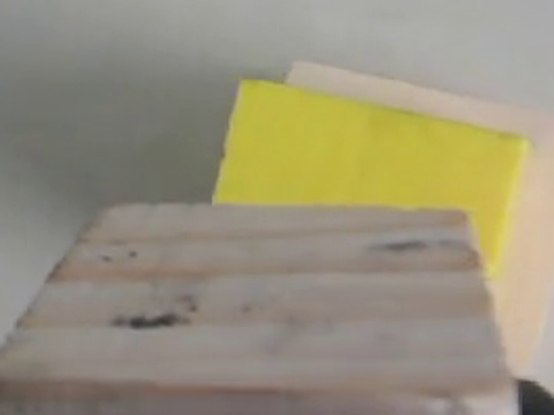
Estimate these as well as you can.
[request] Between the point at [364, 263] and the point at [374, 17], which is nearer the lens?
[reply] point at [364, 263]
[request] What's the additional depth of the point at [322, 139] compared with the point at [53, 367] in mm?
[reply] 121
[request] I'd like the distance from the camera to the point at [288, 57]. (in mm)
[reply] 359
[request] how far away is the point at [244, 53] from the camera in this shot
(in mm)
[reply] 364
[request] Estimate the true distance between the point at [322, 139] and the point at [464, 49]. (in mm)
[reply] 145
[request] Depth estimate for the point at [464, 49], please. (in mm)
[reply] 343
